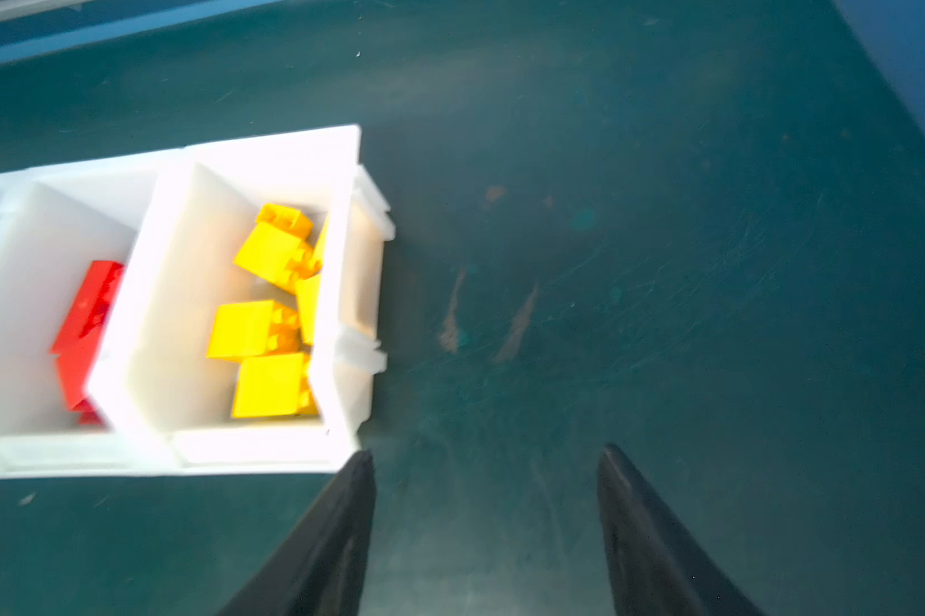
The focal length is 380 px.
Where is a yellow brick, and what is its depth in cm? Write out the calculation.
Position in the image: (255, 329)
Edge pixels: (249, 302), (254, 356)
Size in pixels = sqrt((254 - 249)**2 + (356 - 302)**2) = 54 px
Physical size ~ 3.4 cm
Depth = focal length * physical size / size in pixels = 380 * 3.4 / 54 = 23.9 cm
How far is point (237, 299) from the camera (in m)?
0.273
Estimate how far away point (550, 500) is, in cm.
21.0
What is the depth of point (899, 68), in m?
0.270
